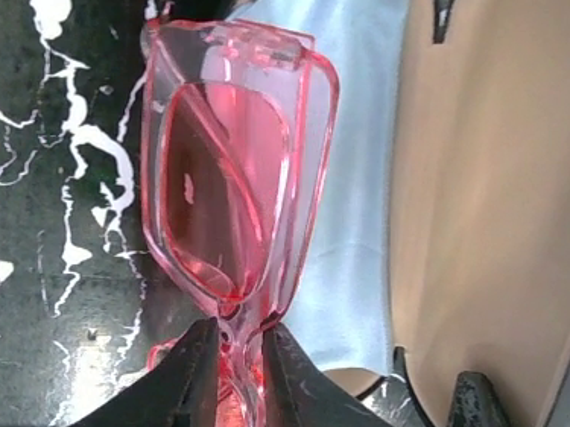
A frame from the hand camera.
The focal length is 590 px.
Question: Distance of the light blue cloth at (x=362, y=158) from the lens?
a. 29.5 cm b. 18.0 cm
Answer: b

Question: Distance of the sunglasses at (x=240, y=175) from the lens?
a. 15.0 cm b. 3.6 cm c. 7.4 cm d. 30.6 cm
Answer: a

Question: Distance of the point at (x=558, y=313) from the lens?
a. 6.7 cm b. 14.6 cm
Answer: b

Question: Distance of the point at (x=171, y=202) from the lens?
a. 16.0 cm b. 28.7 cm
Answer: a

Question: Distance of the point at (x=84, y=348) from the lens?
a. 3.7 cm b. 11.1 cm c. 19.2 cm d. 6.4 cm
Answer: c

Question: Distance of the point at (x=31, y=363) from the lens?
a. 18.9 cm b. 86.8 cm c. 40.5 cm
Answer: a

